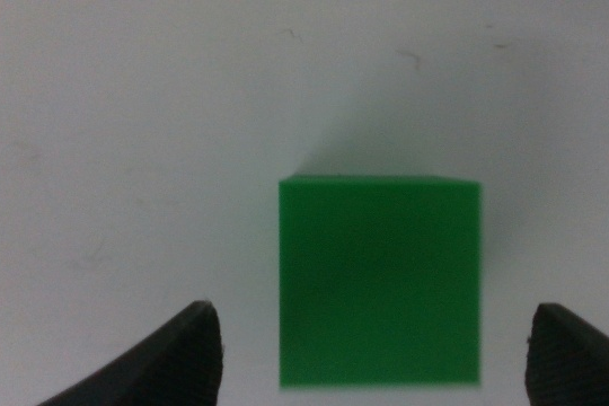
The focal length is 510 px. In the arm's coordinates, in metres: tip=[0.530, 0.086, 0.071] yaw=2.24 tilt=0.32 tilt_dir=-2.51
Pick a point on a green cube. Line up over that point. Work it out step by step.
Green cube: pixel (380, 280)
Where the gripper would land: (372, 318)
Gap right in the picture: about 0.002 m
Gap up in the picture: about 0.010 m
Picture right, in the arm's axes = (cos(yaw), sin(yaw)) = (cos(2.24), sin(2.24)) = (-0.620, 0.784)
Picture up, in the arm's axes = (-sin(yaw), cos(yaw)) = (-0.784, -0.620)
Move = gap right * picture right + gap up * picture up = 0.002 * (-0.620, 0.784) + 0.010 * (-0.784, -0.620) = (-0.009, -0.005) m
Goal = tip + move = (0.530, 0.086) + (-0.009, -0.005) = (0.521, 0.081) m
Length of the move = sqrt((-0.009)^2 + (-0.005)^2) = 0.010 m
Lined up before the move (within 0.02 m)? 0.010 < 0.02, so yes
